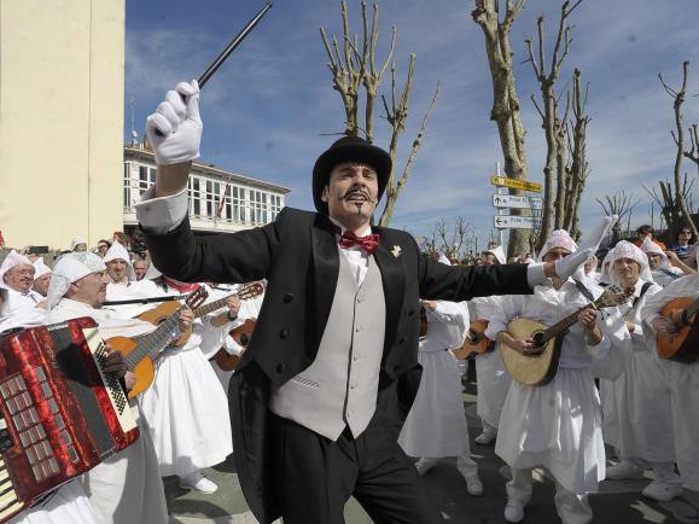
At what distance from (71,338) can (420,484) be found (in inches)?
67.9

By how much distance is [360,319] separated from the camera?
2100 mm

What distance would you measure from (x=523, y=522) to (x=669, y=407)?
1782 millimetres

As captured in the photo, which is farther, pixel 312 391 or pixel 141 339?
pixel 141 339

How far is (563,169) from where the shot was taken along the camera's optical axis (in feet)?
38.8

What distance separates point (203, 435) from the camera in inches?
159

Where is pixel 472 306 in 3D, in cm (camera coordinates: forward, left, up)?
(614, -159, -57)

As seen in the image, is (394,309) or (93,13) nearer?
(394,309)

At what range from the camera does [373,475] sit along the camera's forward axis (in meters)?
2.09

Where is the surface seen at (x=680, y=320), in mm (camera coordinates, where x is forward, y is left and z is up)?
(3486, -2366, -421)

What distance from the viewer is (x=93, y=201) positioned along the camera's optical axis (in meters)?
13.3

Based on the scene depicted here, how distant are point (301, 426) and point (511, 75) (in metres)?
8.24

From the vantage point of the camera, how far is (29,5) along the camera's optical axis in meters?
11.8

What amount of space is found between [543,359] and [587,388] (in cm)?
36

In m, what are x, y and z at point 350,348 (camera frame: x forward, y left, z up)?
(2.09, 0.00, -0.39)

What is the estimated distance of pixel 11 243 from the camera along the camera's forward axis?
11.4m

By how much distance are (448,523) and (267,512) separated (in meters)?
2.10

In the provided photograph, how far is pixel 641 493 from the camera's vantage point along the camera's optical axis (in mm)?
4087

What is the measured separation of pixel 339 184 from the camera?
220 cm

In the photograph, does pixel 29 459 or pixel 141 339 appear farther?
pixel 141 339

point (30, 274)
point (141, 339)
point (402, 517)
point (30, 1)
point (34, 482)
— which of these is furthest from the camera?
point (30, 1)

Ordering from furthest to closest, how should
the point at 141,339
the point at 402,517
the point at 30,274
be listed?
1. the point at 30,274
2. the point at 141,339
3. the point at 402,517

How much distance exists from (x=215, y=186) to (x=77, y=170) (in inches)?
1230
